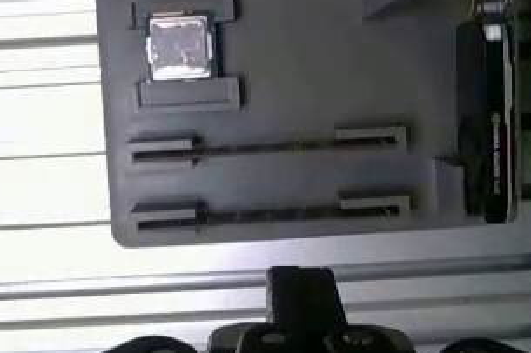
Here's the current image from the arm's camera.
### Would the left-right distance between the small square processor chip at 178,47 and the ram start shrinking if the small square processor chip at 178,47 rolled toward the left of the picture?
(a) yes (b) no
b

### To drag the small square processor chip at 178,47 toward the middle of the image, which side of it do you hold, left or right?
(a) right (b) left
a

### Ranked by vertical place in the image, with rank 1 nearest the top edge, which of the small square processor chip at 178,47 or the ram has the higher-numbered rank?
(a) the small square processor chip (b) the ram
b

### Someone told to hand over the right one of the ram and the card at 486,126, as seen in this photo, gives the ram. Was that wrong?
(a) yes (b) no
a

